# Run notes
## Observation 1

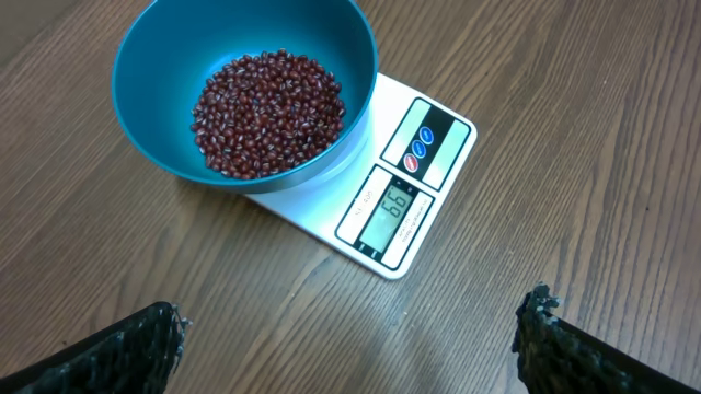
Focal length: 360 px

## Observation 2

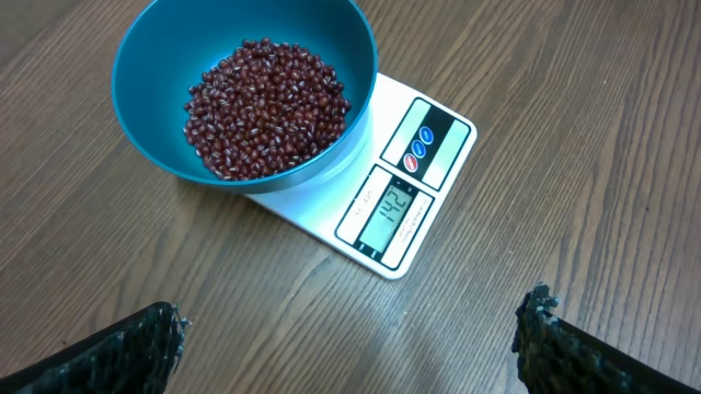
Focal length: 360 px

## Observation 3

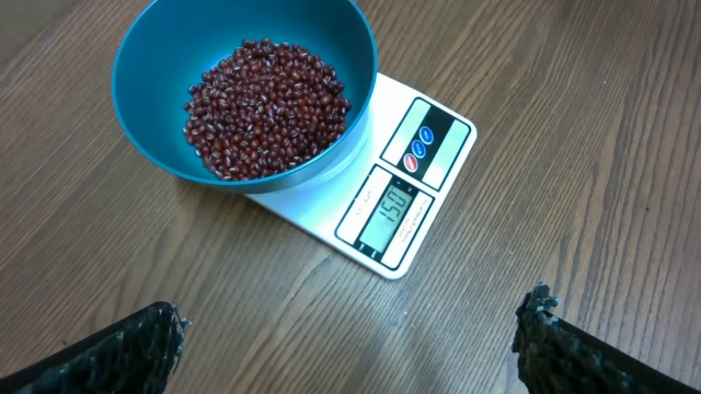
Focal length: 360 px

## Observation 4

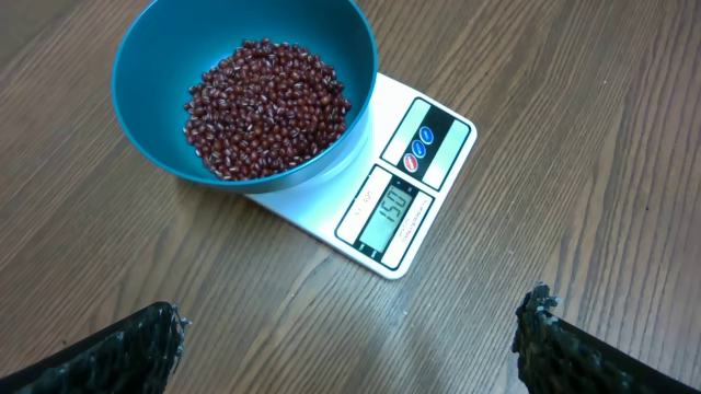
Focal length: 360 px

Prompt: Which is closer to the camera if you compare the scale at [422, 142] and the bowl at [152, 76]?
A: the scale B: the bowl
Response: B: the bowl

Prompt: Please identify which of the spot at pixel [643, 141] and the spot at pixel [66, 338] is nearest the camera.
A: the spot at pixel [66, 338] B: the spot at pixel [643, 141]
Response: A: the spot at pixel [66, 338]

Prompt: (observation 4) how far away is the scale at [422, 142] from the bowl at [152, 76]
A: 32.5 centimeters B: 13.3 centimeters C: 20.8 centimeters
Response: C: 20.8 centimeters

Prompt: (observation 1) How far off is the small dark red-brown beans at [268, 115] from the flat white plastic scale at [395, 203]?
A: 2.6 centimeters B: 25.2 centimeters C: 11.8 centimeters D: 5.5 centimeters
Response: C: 11.8 centimeters

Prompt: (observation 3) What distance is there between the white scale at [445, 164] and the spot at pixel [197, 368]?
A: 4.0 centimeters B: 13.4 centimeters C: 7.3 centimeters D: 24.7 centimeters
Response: D: 24.7 centimeters

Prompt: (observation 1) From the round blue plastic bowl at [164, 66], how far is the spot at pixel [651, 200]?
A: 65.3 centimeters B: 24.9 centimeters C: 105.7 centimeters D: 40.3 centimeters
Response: D: 40.3 centimeters

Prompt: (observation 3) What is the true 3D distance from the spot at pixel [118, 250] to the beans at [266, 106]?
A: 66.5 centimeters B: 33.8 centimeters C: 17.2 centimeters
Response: C: 17.2 centimeters

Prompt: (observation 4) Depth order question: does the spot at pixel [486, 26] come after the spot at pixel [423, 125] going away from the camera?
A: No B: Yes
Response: B: Yes

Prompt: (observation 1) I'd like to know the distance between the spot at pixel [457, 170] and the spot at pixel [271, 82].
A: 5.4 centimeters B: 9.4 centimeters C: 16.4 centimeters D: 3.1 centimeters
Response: C: 16.4 centimeters

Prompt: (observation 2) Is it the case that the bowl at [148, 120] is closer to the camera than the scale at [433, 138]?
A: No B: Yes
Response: B: Yes

